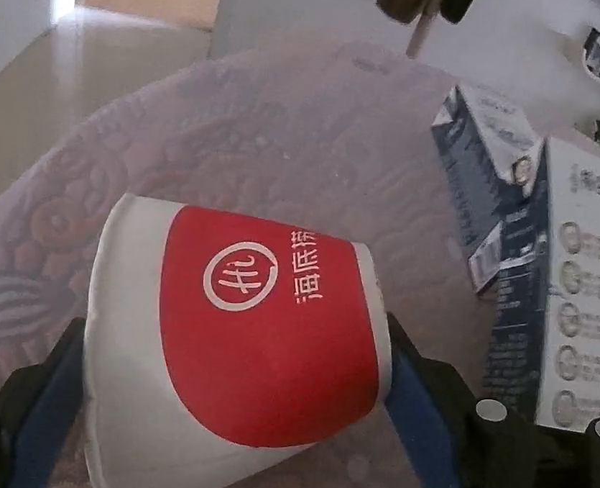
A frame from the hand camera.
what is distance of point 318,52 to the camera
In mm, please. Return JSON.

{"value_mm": 307}

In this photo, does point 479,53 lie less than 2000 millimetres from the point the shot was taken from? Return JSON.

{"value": true}

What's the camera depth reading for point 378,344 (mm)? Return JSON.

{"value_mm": 103}

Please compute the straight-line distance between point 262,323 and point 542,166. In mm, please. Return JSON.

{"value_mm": 122}

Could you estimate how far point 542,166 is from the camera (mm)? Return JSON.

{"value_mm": 150}

